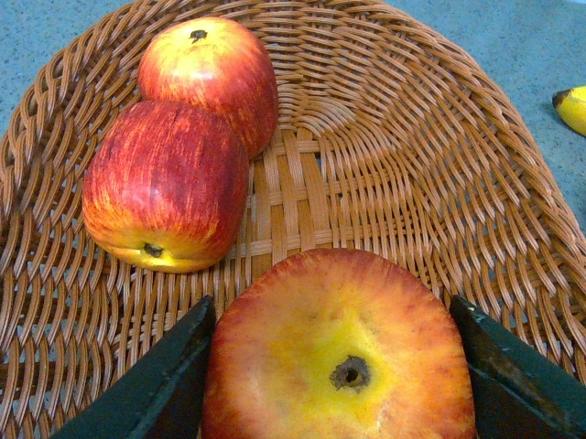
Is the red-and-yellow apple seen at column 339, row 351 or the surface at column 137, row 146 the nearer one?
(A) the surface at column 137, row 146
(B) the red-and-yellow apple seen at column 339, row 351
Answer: (B) the red-and-yellow apple seen at column 339, row 351
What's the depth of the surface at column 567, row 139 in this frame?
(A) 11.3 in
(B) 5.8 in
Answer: (A) 11.3 in
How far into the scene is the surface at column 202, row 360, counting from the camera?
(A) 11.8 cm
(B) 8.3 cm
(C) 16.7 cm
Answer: (B) 8.3 cm
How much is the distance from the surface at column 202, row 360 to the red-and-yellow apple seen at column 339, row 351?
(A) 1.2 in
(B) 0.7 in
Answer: (A) 1.2 in
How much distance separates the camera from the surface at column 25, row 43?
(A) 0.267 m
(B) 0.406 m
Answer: (A) 0.267 m
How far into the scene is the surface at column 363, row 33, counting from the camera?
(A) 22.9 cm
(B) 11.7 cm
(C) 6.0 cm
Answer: (A) 22.9 cm
